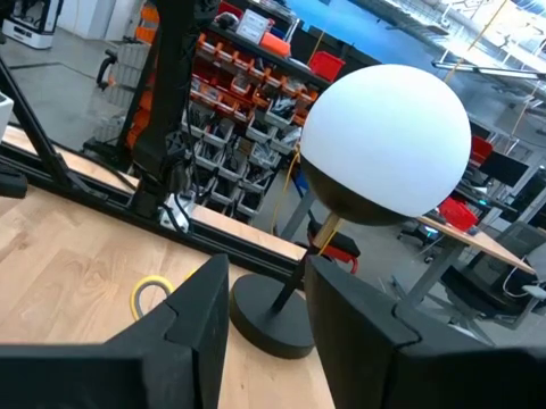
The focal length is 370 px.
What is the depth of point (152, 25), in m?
2.53
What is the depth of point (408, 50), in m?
4.36
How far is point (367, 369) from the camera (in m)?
0.07
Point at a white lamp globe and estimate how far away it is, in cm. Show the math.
Position in the image: (385, 140)
Opposite edges: (302, 144), (470, 144)
Span in the image = 470 - 302 = 168 px
Real span ≈ 18.4 cm
Depth = focal length * real span / span in the image = 370 * 18.4 / 168 = 40.5 cm
